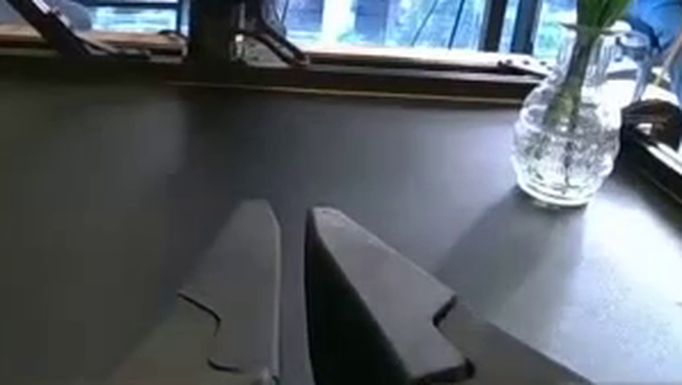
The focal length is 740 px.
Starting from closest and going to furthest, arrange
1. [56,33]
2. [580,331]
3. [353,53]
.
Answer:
[580,331], [56,33], [353,53]

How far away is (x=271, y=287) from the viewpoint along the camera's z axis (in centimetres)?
7.9

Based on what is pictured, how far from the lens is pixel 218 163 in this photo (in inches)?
22.42

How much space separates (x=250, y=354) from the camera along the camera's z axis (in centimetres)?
6.5

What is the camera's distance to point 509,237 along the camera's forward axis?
0.527 m

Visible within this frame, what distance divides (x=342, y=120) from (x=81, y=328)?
0.373 m

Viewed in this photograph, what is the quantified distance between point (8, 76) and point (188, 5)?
7.58 inches

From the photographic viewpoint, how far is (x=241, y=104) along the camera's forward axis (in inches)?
27.59

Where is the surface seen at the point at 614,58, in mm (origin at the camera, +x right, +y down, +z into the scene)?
(199, -100, 570)

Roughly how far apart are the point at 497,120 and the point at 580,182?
7.14 inches

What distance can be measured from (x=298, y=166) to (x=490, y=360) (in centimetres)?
52.4

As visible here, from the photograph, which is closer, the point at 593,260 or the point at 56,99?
the point at 593,260

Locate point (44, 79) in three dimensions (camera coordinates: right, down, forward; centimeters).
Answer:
(-29.2, -11.1, 69.8)

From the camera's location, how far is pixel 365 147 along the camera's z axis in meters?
0.635

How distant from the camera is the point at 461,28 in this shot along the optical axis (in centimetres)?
335.1

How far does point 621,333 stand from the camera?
0.441 meters

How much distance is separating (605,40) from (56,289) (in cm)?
41.1

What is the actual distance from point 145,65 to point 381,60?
260mm

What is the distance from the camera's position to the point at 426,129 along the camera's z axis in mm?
693

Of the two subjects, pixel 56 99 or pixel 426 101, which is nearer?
pixel 56 99

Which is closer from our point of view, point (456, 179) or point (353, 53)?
point (456, 179)

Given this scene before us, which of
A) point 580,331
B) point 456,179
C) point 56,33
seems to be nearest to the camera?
point 580,331

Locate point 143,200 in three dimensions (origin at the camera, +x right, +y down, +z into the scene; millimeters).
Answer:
(-136, 5, 503)
